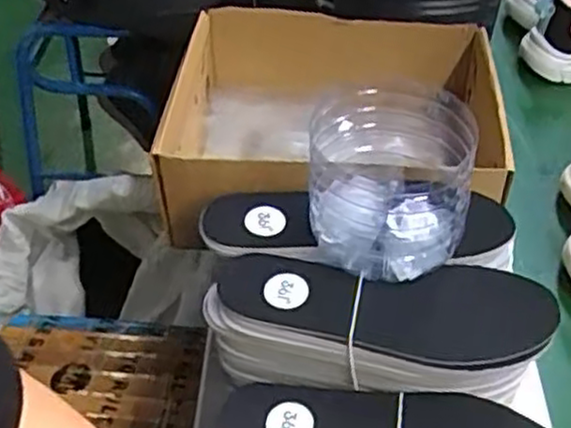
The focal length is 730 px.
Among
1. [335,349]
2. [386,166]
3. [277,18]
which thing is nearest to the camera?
[335,349]

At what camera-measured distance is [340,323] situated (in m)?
0.448

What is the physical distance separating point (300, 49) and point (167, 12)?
1.963ft

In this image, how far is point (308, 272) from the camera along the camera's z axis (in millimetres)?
479

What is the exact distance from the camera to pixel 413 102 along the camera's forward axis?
0.478 metres

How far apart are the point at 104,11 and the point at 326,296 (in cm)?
95.4

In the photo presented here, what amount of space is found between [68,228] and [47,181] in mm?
196

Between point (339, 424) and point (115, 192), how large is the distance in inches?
38.62

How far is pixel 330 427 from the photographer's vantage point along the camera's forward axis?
0.440m

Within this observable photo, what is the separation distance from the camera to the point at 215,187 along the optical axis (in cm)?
55.3

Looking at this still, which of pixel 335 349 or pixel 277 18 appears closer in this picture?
pixel 335 349

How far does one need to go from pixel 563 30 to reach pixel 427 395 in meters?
0.514

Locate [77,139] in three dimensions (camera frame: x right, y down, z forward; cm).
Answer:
(-49.3, -18.2, 183.3)

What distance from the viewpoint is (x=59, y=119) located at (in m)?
1.830

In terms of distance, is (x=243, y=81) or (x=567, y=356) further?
(x=243, y=81)

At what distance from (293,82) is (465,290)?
1.022ft

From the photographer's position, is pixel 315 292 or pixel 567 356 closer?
pixel 315 292

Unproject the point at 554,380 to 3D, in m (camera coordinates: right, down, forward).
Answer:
(0.210, 0.131, 0.557)

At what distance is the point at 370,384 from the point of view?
460mm

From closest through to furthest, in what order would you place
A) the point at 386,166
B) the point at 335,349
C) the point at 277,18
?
the point at 335,349
the point at 386,166
the point at 277,18

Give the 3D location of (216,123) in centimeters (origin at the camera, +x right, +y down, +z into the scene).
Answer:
(-6.4, -8.6, 70.1)

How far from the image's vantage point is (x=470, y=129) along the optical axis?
45.7 cm

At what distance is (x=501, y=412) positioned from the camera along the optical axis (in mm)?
444
